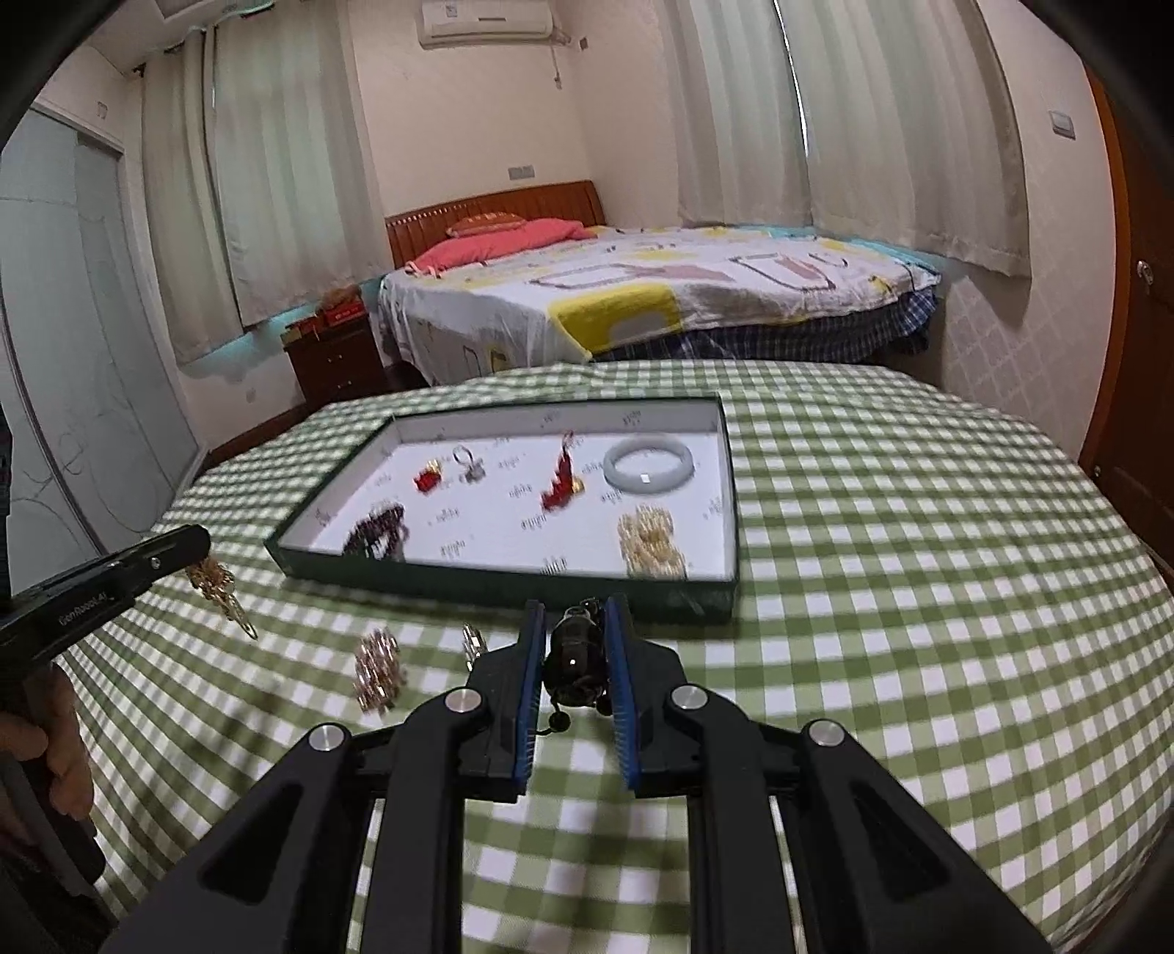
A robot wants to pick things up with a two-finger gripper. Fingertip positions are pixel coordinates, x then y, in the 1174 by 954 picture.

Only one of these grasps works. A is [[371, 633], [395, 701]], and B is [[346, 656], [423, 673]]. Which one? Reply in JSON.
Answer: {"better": "B", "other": "slips"}

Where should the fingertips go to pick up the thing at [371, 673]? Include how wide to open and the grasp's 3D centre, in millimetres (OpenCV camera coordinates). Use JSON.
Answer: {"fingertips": [[346, 665], [415, 666]], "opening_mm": 47, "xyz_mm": [-108, 91, 226]}

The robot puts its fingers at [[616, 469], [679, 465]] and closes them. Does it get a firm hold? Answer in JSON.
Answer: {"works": false, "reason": "too_narrow"}

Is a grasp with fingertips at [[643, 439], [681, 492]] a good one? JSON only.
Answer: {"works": true}

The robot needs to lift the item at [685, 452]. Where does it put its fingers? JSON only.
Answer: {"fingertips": [[591, 470], [704, 462]]}

